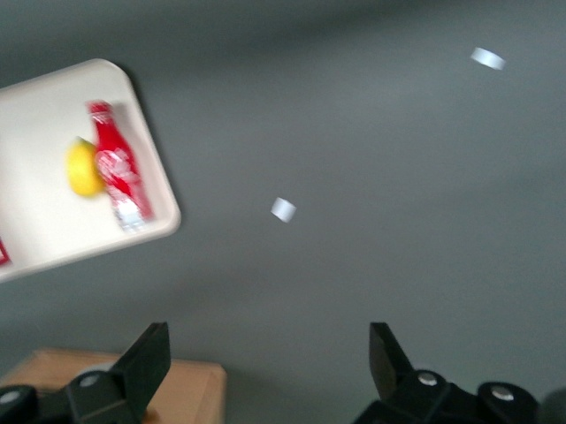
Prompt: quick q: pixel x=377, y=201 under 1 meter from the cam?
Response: yes

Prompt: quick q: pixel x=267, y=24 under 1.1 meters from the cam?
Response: yes

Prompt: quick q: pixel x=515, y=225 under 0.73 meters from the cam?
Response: yes

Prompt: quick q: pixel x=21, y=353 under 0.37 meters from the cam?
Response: no

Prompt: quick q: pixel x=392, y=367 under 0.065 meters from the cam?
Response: no

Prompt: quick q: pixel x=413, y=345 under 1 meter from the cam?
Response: yes

